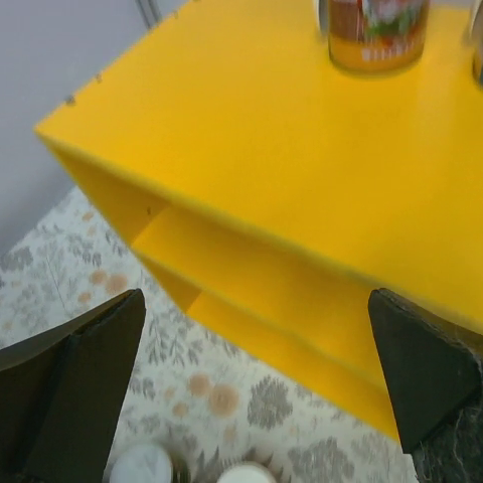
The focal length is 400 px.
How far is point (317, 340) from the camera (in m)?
0.327
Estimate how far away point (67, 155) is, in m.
0.317
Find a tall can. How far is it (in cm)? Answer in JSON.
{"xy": [377, 35], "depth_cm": 23.9}
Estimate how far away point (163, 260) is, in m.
0.401
